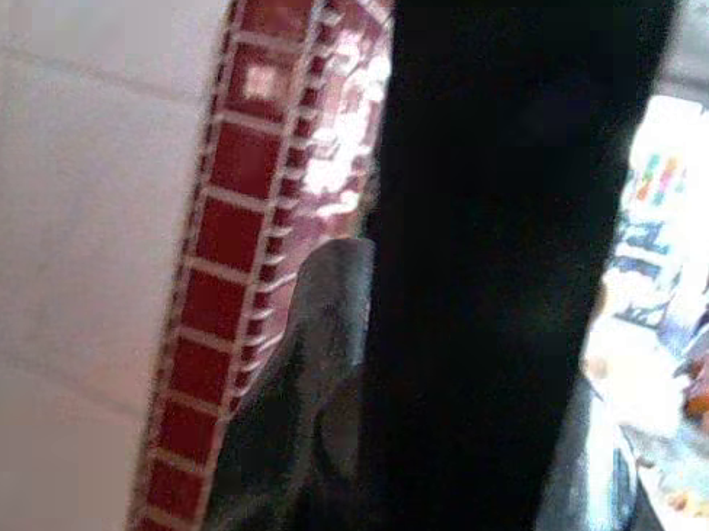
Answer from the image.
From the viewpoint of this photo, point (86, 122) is 436 mm away.
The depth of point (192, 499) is 469 mm.
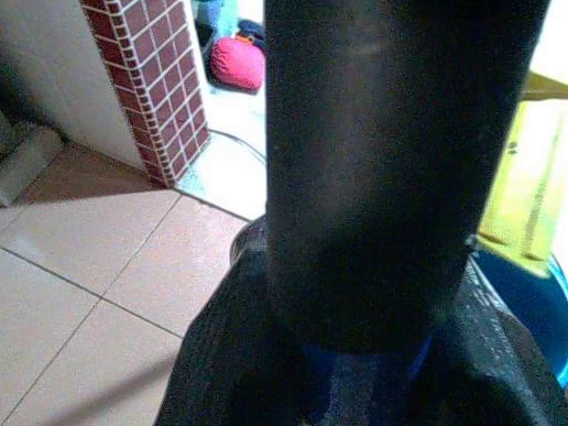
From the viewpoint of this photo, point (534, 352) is 60 mm away.
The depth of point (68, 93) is 938 mm.
